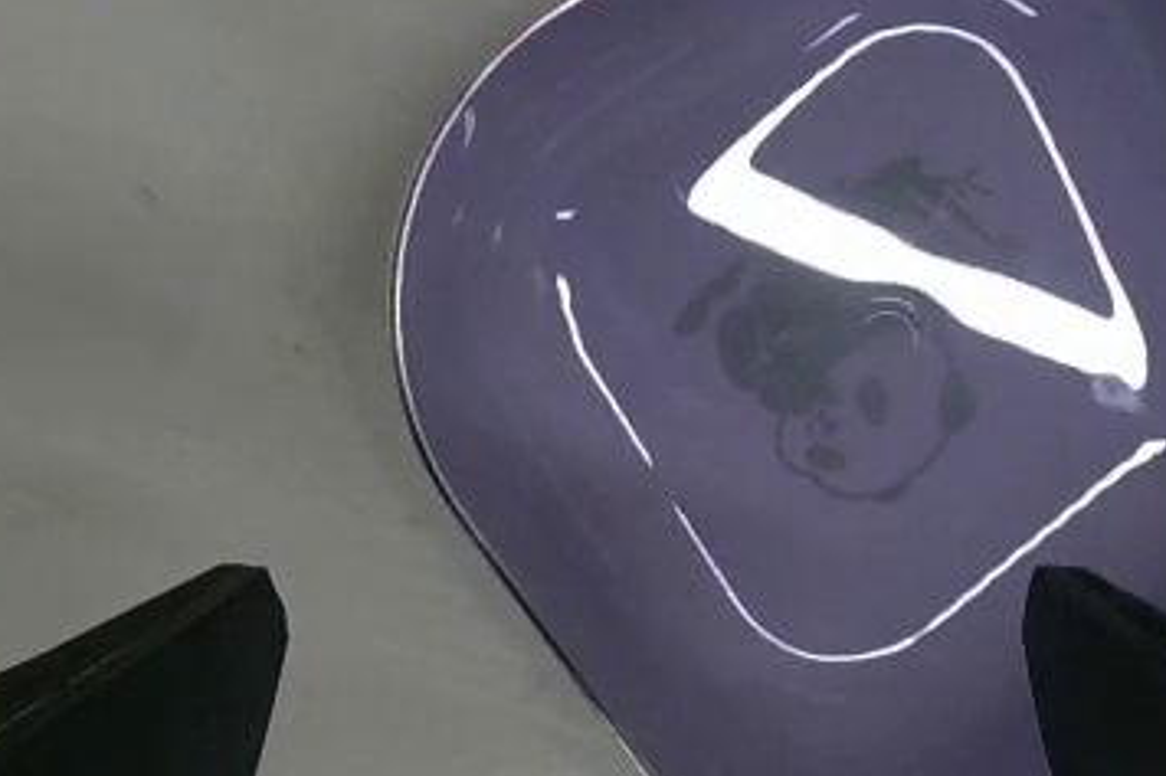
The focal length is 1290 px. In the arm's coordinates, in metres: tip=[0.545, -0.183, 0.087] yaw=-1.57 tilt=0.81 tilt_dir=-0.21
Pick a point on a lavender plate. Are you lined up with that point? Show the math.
Lavender plate: at (921, 322)
Going straight down, the gripper lands at: (589, 526)
Gap right in the picture ≈ 0.057 m
Gap up in the picture ≈ 0.031 m
Picture right, in the arm's axes = (cos(yaw), sin(yaw)) = (cos(-1.57), sin(-1.57)) = (0.001, -1.000)
Picture up, in the arm's axes = (-sin(yaw), cos(yaw)) = (1.000, 0.001)
Move = gap right × picture right + gap up × picture up = 0.057 × (0.001, -1.000) + 0.031 × (1.000, 0.001) = (0.031, -0.057) m
New position = tip + move = (0.545, -0.183) + (0.031, -0.057) = (0.576, -0.240) m
Distance to move = √(0.031² + (-0.057)²) = 0.065 m
Lined up (within 0.02 m)? 0.065 ≥ 0.02, so no
